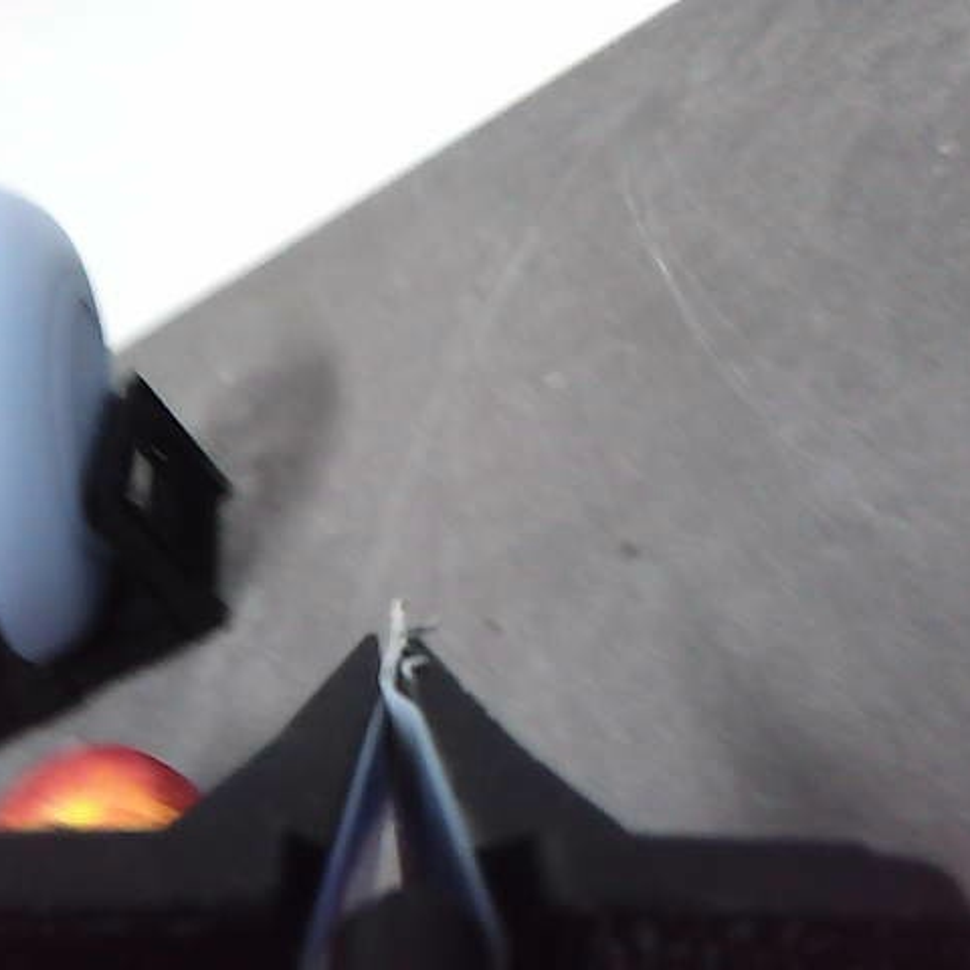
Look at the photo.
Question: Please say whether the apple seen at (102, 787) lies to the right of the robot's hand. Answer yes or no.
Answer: no

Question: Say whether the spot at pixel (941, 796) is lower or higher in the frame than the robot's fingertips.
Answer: lower

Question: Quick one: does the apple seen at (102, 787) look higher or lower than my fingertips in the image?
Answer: lower

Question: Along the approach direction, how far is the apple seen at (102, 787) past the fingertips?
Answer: 3.7 in

